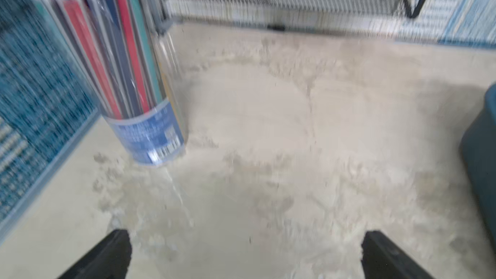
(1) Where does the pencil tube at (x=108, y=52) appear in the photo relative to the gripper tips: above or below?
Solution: Above
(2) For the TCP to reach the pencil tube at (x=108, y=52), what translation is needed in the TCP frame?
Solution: Left: 93 mm, up: 46 mm and forward: 93 mm
